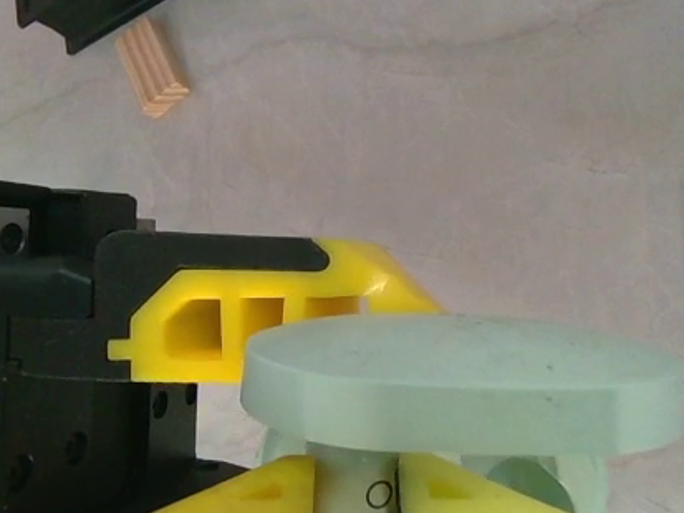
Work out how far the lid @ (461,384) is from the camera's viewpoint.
From where the picture was taken, the lid @ (461,384) is about 7.0 centimeters away.
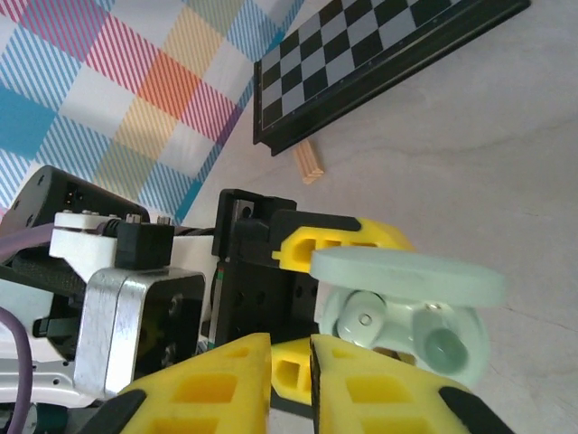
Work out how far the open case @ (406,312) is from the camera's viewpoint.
From where the picture was taken, the open case @ (406,312) is about 12.8 centimeters away.
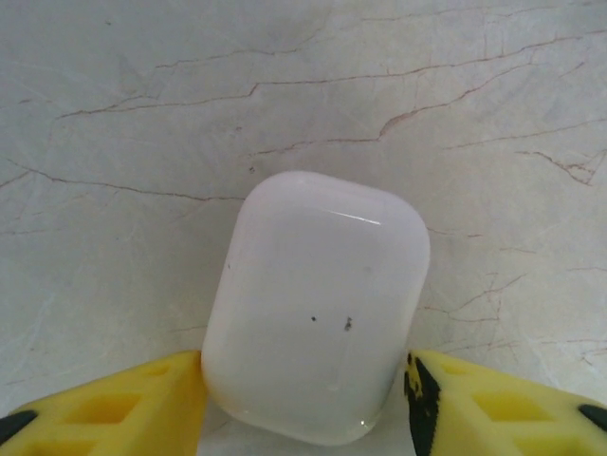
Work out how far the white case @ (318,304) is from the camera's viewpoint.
From where the picture was taken, the white case @ (318,304) is about 8.0 centimeters away.
